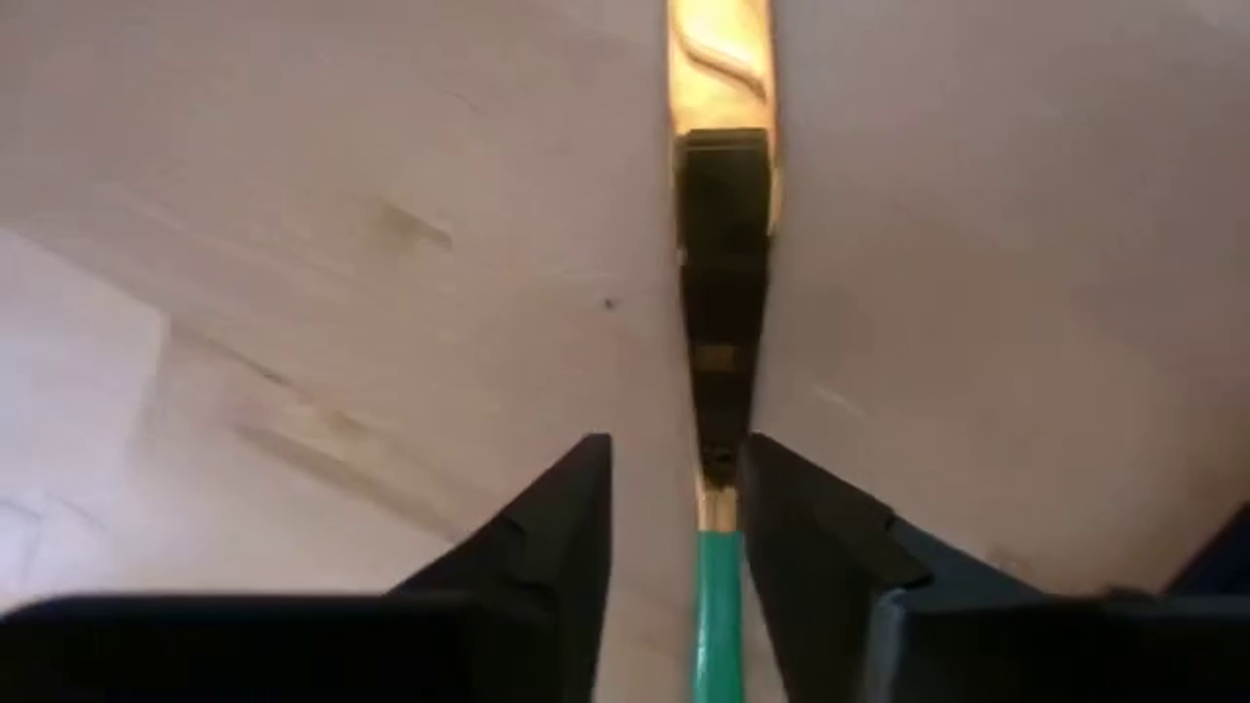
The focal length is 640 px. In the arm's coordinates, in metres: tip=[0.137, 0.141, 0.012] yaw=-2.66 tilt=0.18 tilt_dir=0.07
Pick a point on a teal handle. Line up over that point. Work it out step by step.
Teal handle: pixel (717, 637)
Where the gripper would land: (690, 413)
Offset right in the picture ≈ 0.007 m
Offset up in the picture ≈ -0.051 m
Picture right, in the arm's axes = (cos(yaw), sin(yaw)) = (cos(-2.66), sin(-2.66)) = (-0.886, -0.463)
Picture up, in the arm's axes = (-sin(yaw), cos(yaw)) = (0.463, -0.886)
Move = offset right × picture right + offset up × picture up = 0.007 × (-0.886, -0.463) + (-0.051) × (0.463, -0.886) = (-0.030, 0.042) m
Goal = tip + move = (0.137, 0.141) + (-0.030, 0.042) = (0.107, 0.183) m
Length of the move = √((-0.030)² + 0.042²) = 0.052 m
Lined up already (within 0.02 m)? 0.052 ≥ 0.02, so no
